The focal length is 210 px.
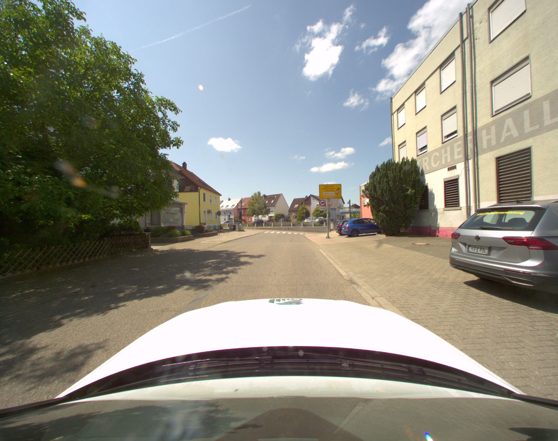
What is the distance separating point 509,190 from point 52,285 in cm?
1651

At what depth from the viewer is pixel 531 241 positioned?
3.16 m

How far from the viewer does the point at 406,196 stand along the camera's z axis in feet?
44.5

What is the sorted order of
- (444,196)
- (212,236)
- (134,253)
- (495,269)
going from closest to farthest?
(495,269) → (134,253) → (444,196) → (212,236)

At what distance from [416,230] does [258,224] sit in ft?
135

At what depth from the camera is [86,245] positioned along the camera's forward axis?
888 centimetres

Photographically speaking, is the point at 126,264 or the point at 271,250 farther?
the point at 271,250

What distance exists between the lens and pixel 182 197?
106 feet

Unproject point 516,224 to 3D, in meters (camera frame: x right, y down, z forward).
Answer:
(3.83, 0.09, 3.43)

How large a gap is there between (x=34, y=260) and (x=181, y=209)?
19641 millimetres

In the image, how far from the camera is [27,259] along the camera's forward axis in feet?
22.3

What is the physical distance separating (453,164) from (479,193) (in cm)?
231

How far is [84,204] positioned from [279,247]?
842cm

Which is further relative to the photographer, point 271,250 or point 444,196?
point 444,196

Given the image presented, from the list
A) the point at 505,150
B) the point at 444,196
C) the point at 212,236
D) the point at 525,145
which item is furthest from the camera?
the point at 212,236

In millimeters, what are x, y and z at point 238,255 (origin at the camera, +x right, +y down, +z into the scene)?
(-1996, 1592, 9346)

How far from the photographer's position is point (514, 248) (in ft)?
10.8

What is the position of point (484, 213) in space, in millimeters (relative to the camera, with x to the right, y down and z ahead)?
(3906, -108, 4052)

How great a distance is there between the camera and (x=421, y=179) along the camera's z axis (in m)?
14.3

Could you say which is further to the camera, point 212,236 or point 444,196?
point 212,236

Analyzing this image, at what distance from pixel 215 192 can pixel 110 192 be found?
112 feet

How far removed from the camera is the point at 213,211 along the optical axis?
39.6 meters

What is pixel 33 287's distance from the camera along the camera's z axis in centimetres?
563
